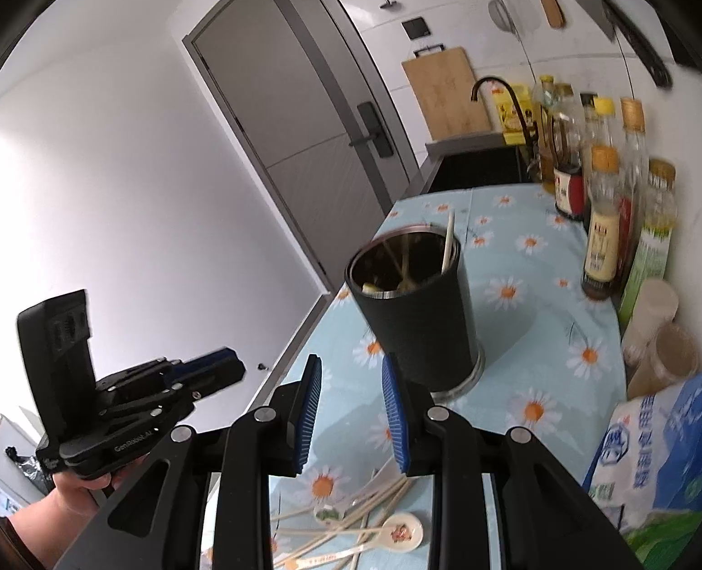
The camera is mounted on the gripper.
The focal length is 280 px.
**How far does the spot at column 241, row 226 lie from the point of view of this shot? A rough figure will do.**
around 1.53 m

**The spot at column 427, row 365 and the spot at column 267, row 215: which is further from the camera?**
the spot at column 267, row 215

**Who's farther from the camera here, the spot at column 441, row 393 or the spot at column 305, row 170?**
the spot at column 305, row 170

